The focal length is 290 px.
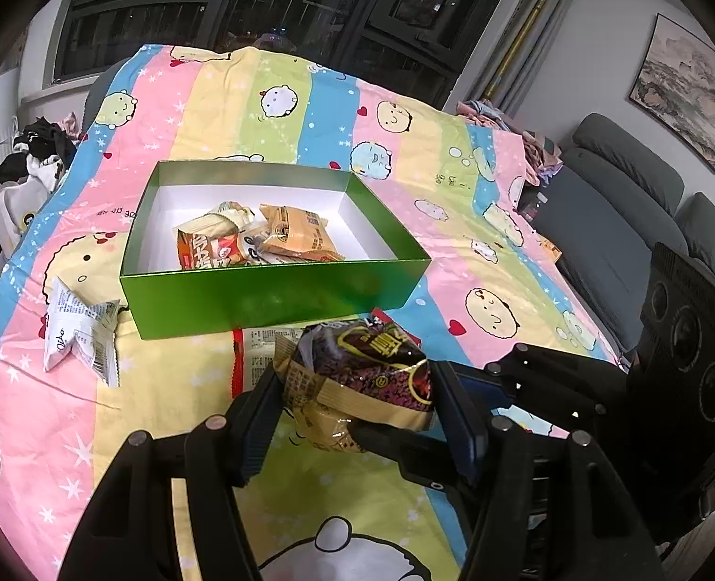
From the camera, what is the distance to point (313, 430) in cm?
9.6

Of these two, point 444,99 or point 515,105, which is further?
point 444,99

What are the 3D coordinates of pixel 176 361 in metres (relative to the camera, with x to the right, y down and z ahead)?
(-0.143, 0.056, 0.188)

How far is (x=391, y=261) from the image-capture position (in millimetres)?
247

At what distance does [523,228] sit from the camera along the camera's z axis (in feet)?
2.571

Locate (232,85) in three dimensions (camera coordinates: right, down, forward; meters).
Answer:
(-0.238, -0.390, 0.404)

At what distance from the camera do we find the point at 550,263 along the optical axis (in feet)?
2.329

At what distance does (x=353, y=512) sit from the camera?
149 mm

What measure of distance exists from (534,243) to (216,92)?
90.7 cm

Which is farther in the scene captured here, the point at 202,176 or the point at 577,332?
the point at 577,332

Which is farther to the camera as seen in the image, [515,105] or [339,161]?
[515,105]

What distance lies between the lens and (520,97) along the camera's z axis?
1.101 meters

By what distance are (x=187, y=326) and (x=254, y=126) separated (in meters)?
0.433

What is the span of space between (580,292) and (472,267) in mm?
581

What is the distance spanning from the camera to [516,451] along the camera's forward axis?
59 mm

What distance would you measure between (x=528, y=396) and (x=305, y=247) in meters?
0.224

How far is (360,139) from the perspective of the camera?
0.572 meters

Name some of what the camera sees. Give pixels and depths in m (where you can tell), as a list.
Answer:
- white snack packet (76, 330)
- green box (278, 297): 0.219 m
- grey sofa (619, 213)
- striped cartoon bedspread (315, 115): 0.510 m
